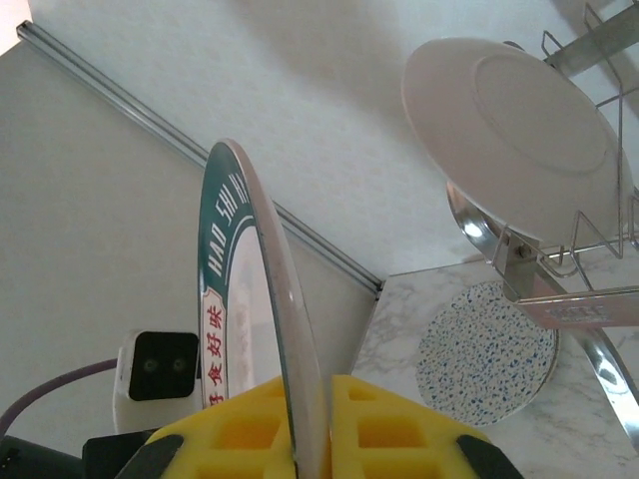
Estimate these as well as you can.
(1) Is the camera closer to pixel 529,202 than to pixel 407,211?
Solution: Yes
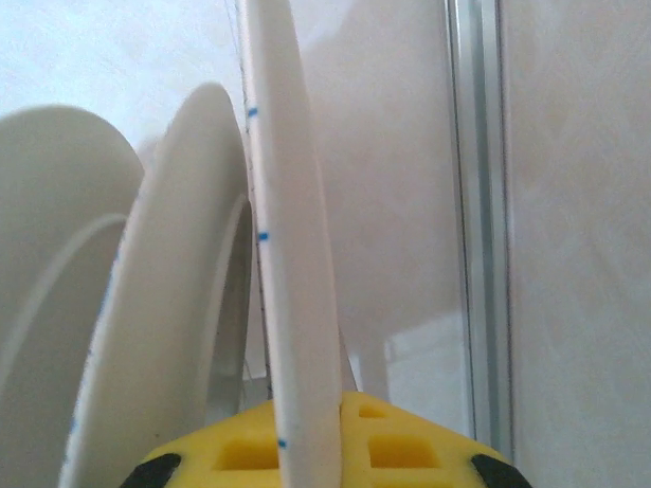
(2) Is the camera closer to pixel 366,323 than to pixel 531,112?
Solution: No
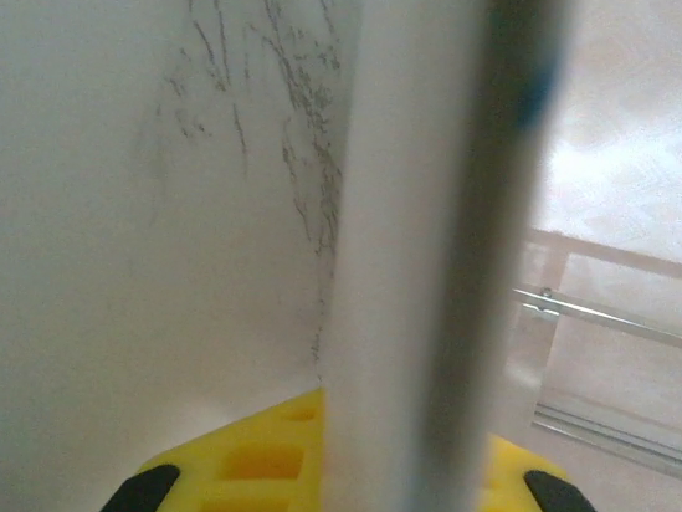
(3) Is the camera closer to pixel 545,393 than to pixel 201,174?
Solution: No
